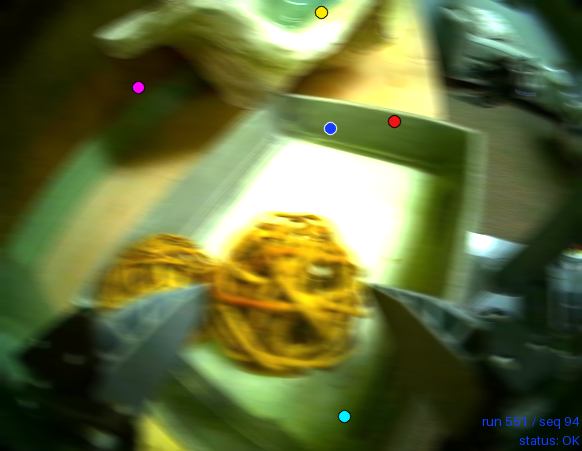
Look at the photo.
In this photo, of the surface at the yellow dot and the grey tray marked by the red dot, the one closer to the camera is the grey tray marked by the red dot.
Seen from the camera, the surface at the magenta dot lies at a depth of 31.1 centimeters.
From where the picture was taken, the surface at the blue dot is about 23.2 centimeters away.
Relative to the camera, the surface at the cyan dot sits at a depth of 11.2 centimeters.
